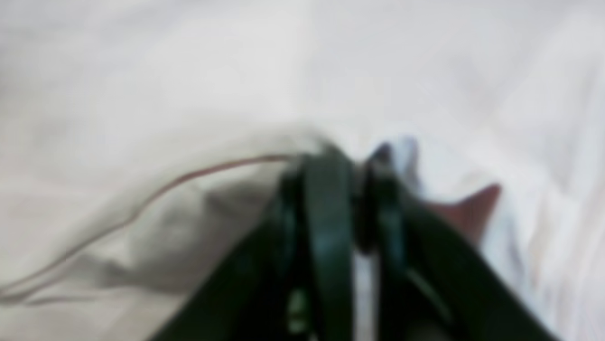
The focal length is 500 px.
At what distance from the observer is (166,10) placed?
0.815ft

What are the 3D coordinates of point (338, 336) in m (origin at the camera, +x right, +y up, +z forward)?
(0.007, -0.033, 0.096)

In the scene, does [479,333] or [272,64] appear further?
[272,64]

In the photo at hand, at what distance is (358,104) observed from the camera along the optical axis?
0.21 m

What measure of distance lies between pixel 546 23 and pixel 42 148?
0.23m

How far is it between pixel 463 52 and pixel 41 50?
0.657ft

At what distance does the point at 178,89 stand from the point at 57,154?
68mm

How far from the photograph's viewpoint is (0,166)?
25.8 cm

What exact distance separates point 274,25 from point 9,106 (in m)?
0.14

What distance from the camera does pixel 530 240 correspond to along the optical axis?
0.590 feet

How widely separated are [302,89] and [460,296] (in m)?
0.16

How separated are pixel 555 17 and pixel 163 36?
17.2cm

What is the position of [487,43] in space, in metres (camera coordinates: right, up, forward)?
(0.076, 0.051, 0.203)

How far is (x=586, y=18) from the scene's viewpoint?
19.3 cm

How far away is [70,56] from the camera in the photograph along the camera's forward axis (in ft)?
0.84

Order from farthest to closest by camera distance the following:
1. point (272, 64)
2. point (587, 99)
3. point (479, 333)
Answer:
point (272, 64), point (587, 99), point (479, 333)

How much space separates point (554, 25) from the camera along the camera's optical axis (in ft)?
0.64

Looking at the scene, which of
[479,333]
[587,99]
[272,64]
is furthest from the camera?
[272,64]

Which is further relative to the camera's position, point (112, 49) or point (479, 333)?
point (112, 49)

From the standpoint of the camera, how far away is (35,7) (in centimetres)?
26.7

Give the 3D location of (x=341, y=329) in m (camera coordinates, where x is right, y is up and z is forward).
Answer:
(0.008, -0.032, 0.096)

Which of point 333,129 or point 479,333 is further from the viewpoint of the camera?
point 333,129

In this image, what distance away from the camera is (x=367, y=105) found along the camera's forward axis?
212 mm
